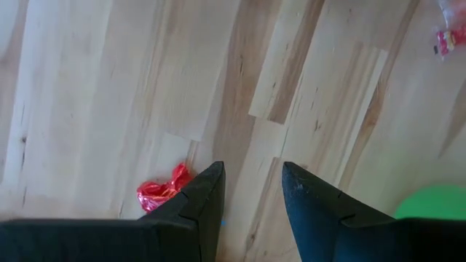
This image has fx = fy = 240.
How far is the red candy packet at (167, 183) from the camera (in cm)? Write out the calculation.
Actual span ≈ 7.2 cm
Edges: (139, 202), (188, 169)
Span in pixels = √((188 − 139)² + (202 − 169)²) = 59 px
Distance from the camera = focal length × actual span ÷ span in pixels = 240 × 7.2 ÷ 59 = 29.3 cm
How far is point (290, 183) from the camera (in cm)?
9.3
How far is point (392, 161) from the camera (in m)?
0.284
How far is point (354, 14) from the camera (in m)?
0.258
